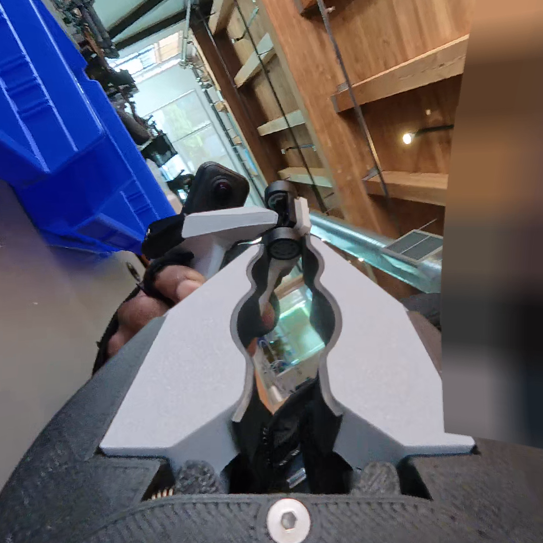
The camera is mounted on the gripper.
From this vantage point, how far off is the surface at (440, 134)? Around 373.3cm
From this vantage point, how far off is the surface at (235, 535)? Around 4.8cm
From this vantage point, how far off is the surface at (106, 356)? Around 23.2cm
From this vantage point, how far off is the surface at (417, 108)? Around 384.5cm
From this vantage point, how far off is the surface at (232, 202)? Around 30.2cm
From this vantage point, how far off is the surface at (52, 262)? Around 33.8cm
